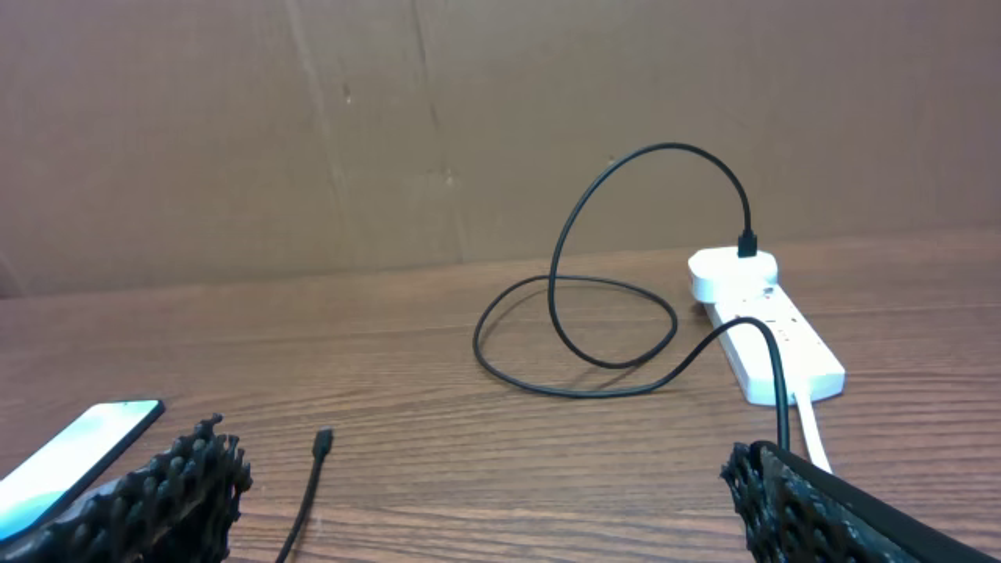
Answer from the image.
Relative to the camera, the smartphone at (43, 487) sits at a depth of 375mm.
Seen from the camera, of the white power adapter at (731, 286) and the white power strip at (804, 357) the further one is the white power adapter.
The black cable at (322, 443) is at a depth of 377mm.
